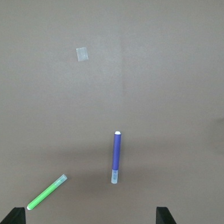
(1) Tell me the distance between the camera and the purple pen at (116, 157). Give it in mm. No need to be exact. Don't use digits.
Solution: five hundred forty-five millimetres
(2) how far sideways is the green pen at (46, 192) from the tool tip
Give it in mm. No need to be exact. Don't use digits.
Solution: left one hundred thirty-nine millimetres
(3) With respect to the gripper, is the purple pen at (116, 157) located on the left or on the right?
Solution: right
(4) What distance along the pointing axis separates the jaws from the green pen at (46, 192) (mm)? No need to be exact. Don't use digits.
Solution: three hundred eighty-six millimetres
